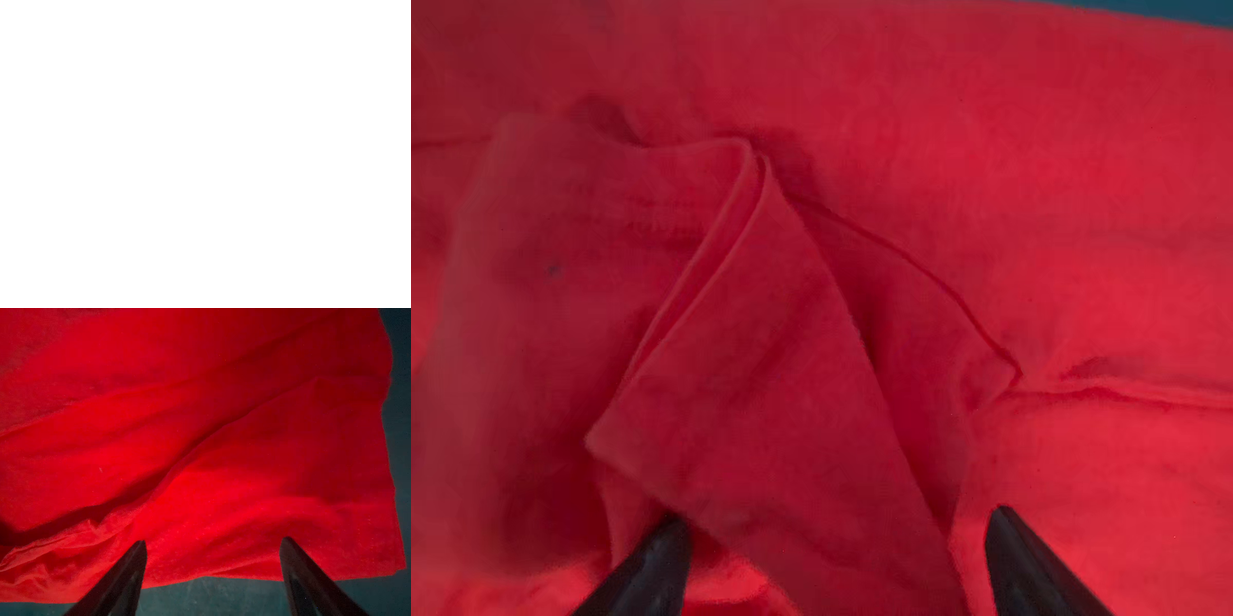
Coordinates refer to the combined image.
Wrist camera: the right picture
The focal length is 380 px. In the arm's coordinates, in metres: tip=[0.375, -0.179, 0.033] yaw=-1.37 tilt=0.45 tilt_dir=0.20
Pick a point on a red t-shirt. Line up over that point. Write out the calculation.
Red t-shirt: pixel (1057, 234)
Spot straight below the gripper: (831, 478)
Offset right in the image ≈ 0.062 m
Offset up in the image ≈ 0.066 m
Image right, in the arm's axes = (cos(yaw), sin(yaw)) = (cos(-1.37), sin(-1.37)) = (0.199, -0.980)
Image up, in the arm's axes = (-sin(yaw), cos(yaw)) = (0.980, 0.199)
Move = offset right × image right + offset up × image up = 0.062 × (0.199, -0.980) + 0.066 × (0.980, 0.199) = (0.077, -0.048) m
New position = tip + move = (0.375, -0.179) + (0.077, -0.048) = (0.452, -0.227) m
Distance to move = √(0.077² + (-0.048)²) = 0.091 m
Lined up already (within 0.02 m)? 0.091 ≥ 0.02, so no
